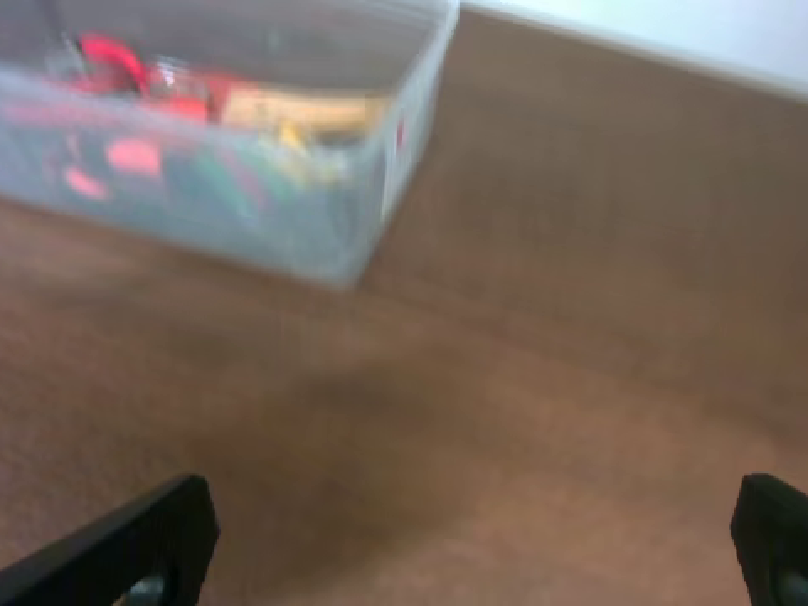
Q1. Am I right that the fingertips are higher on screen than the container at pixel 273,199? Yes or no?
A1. no

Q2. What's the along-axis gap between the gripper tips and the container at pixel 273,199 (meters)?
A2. 0.177 m

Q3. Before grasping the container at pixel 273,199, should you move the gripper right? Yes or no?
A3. no

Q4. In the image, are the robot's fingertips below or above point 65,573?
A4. above

